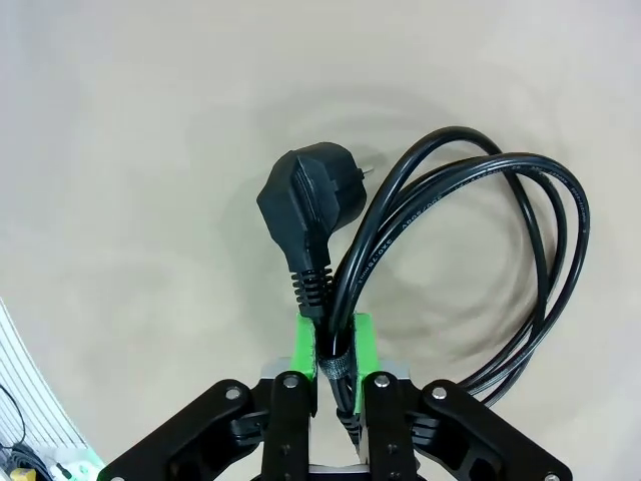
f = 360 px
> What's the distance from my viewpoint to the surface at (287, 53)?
16.6 centimetres.
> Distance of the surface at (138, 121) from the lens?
17.5 centimetres.
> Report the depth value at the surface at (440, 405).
9.4 centimetres.
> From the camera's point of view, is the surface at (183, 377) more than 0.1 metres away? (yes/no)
Yes.
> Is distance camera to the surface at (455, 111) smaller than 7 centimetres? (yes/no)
No.
